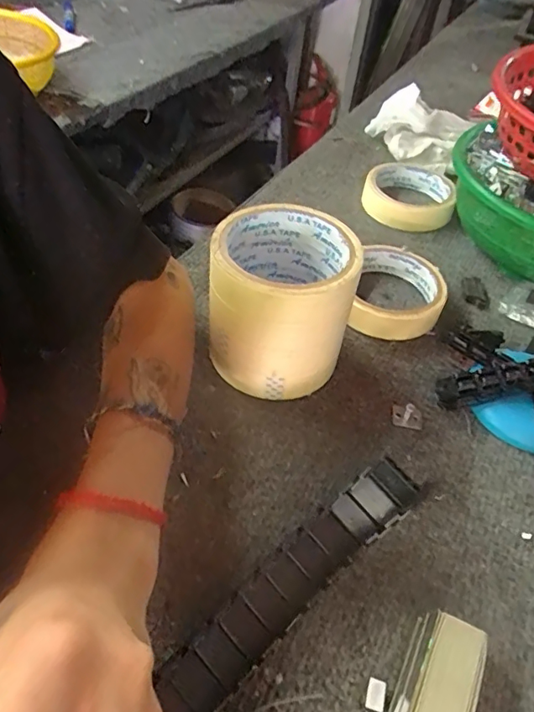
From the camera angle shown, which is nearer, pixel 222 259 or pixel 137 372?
pixel 137 372

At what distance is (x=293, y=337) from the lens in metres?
0.309

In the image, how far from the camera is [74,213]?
286mm

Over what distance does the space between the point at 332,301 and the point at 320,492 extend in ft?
0.371

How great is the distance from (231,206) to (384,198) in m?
1.343

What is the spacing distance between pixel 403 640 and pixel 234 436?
0.146 meters

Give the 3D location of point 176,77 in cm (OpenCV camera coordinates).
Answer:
(-16.4, -50.7, 95.2)

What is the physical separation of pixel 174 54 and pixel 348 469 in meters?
0.981

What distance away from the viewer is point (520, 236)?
0.415 metres

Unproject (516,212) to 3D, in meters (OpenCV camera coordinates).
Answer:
(0.192, -0.110, 0.402)

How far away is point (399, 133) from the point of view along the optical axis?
0.574 meters

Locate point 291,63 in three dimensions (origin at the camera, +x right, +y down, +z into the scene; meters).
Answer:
(0.073, -0.857, 1.530)

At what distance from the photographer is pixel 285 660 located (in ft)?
0.820

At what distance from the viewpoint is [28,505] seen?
296mm

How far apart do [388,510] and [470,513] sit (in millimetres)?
75

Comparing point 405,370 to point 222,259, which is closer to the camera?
point 222,259

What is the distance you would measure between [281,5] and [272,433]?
1.284 m

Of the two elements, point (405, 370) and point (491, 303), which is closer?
point (405, 370)

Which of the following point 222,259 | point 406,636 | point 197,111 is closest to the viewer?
point 406,636

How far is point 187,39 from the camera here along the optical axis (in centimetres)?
105.2

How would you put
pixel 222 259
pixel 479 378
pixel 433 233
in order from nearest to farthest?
pixel 222 259, pixel 479 378, pixel 433 233

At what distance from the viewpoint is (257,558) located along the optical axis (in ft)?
0.926

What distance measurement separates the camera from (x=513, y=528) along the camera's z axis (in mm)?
305
